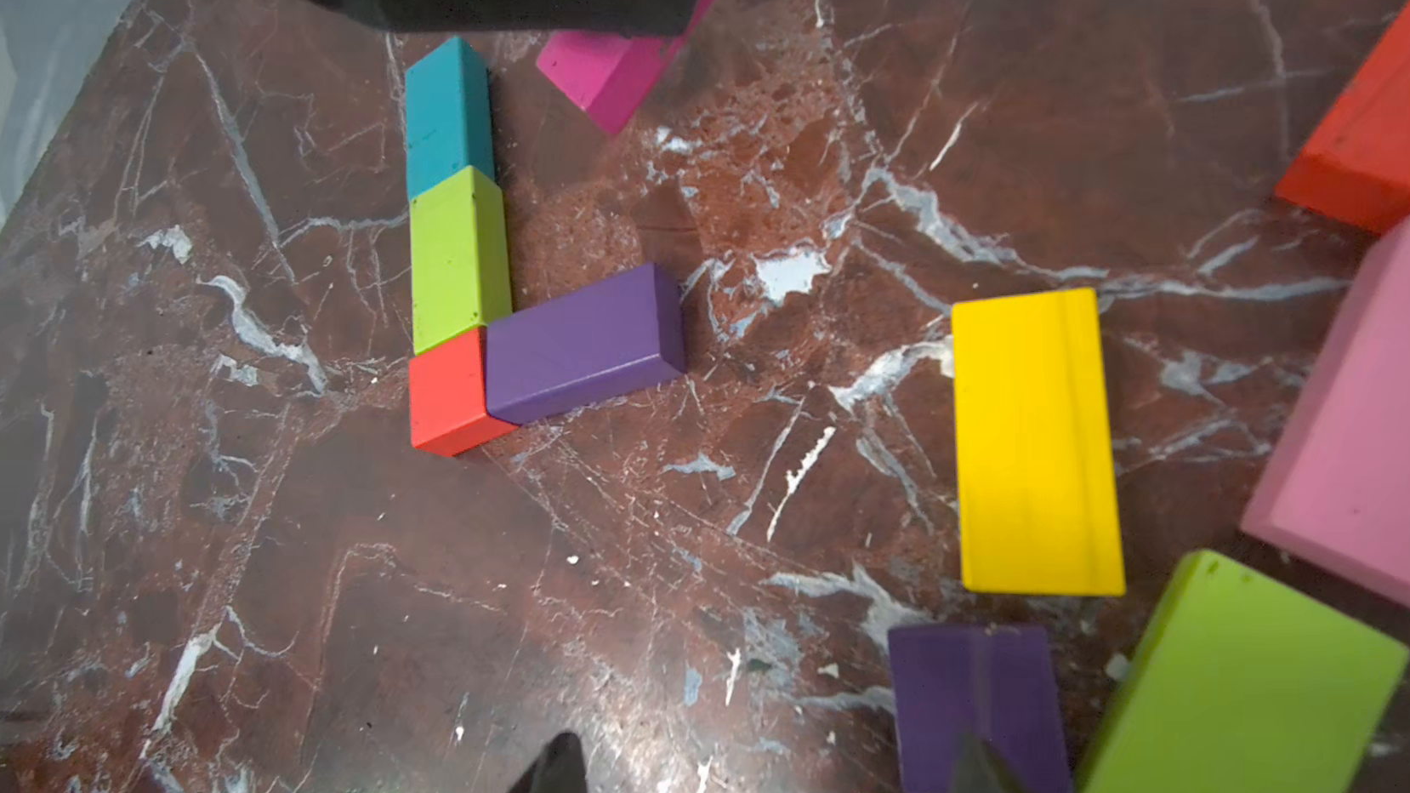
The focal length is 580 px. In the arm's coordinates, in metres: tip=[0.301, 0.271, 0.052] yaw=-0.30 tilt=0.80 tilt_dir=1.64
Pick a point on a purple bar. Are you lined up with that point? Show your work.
Purple bar: pixel (598, 343)
Going straight down, the gripper lands at: (832, 712)
Offset right in the picture ~ -0.062 m
Offset up in the picture ~ 0.088 m
Picture right, in the arm's axes = (cos(yaw), sin(yaw)) = (cos(-0.30), sin(-0.30)) = (0.955, -0.296)
Picture up, in the arm's axes = (-sin(yaw), cos(yaw)) = (0.296, 0.955)
Move = offset right * picture right + offset up * picture up = -0.062 * (0.955, -0.296) + 0.088 * (0.296, 0.955) = (-0.033, 0.102) m
Goal = tip + move = (0.301, 0.271) + (-0.033, 0.102) = (0.268, 0.373) m
Length of the move = sqrt((-0.033)**2 + 0.102**2) = 0.107 m
Lined up (within 0.02 m)? 0.107 >= 0.02, so no
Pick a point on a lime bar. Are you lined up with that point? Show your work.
Lime bar: pixel (1238, 726)
Going straight down, the gripper lands at: (832, 712)
Offset right in the picture ~ 0.074 m
Offset up in the picture ~ 0.004 m
Picture right, in the arm's axes = (cos(yaw), sin(yaw)) = (cos(-0.30), sin(-0.30)) = (0.955, -0.296)
Picture up, in the arm's axes = (-sin(yaw), cos(yaw)) = (0.296, 0.955)
Move = offset right * picture right + offset up * picture up = 0.074 * (0.955, -0.296) + 0.004 * (0.296, 0.955) = (0.072, -0.018) m
Goal = tip + move = (0.301, 0.271) + (0.072, -0.018) = (0.373, 0.253) m
Length of the move = sqrt(0.072**2 + (-0.018)**2) = 0.074 m
Lined up (within 0.02 m)? 0.074 >= 0.02, so no
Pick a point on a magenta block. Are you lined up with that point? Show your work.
Magenta block: pixel (1397, 487)
Going straight down, the gripper lands at: (832, 712)
Offset right in the picture ~ 0.102 m
Offset up in the picture ~ 0.041 m
Picture right, in the arm's axes = (cos(yaw), sin(yaw)) = (cos(-0.30), sin(-0.30)) = (0.955, -0.296)
Picture up, in the arm's axes = (-sin(yaw), cos(yaw)) = (0.296, 0.955)
Move = offset right * picture right + offset up * picture up = 0.102 * (0.955, -0.296) + 0.041 * (0.296, 0.955) = (0.110, 0.009) m
Goal = tip + move = (0.301, 0.271) + (0.110, 0.009) = (0.411, 0.280) m
Length of the move = sqrt(0.110**2 + 0.009**2) = 0.110 m
Lined up (within 0.02 m)? 0.110 >= 0.02, so no
